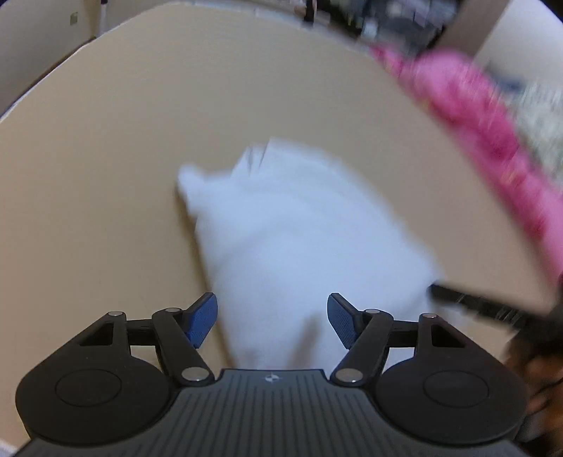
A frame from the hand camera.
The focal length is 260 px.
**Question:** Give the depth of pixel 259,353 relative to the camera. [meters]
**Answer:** 0.187 m

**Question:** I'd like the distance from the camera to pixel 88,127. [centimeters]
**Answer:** 30.3 cm

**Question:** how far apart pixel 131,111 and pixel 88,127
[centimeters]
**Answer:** 7.7 cm

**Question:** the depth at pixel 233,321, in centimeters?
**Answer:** 19.9 cm

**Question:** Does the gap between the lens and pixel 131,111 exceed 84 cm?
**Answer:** no

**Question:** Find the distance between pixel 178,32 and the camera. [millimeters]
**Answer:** 593 mm

